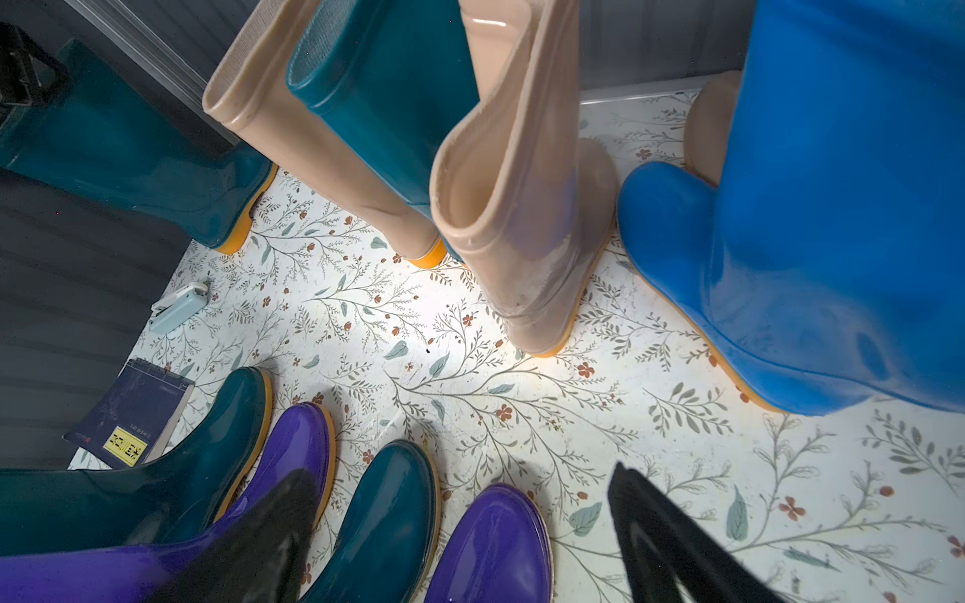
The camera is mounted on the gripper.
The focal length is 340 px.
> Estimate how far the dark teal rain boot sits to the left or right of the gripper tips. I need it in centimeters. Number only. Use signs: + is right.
-32.3
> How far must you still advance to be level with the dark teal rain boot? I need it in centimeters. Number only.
16.7
